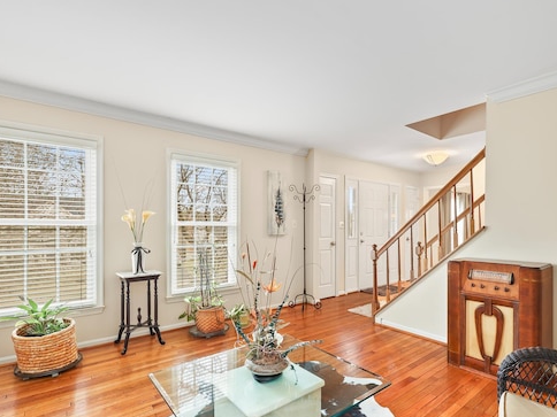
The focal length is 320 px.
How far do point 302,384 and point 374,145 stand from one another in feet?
13.0

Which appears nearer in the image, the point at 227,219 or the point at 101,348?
the point at 101,348

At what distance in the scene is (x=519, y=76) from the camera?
2.55 meters

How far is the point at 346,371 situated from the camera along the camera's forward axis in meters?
1.89

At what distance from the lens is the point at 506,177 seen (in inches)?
110

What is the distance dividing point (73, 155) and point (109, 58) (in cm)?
137

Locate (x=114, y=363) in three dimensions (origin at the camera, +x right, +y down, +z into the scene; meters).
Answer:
(-1.48, 1.43, 3.08)

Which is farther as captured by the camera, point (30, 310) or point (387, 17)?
point (30, 310)

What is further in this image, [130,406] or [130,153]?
[130,153]

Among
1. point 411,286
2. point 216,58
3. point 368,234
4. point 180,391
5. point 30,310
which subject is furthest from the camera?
point 368,234

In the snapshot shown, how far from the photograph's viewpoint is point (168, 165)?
401 centimetres

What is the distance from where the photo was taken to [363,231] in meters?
5.97

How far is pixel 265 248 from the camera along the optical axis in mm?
4809

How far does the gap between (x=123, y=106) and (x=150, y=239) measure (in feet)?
4.89

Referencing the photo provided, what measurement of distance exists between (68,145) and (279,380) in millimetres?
3154

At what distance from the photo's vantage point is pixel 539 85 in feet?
8.42

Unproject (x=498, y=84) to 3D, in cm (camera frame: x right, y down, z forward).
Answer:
(199, -112, 271)

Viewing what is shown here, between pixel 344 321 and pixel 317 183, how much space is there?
220cm

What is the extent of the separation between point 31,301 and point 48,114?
1781 mm

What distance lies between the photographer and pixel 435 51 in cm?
225

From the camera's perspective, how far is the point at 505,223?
110 inches

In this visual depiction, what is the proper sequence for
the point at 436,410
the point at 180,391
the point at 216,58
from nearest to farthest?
the point at 180,391, the point at 436,410, the point at 216,58

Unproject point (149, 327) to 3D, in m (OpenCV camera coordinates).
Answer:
(-1.42, 1.34, 3.72)
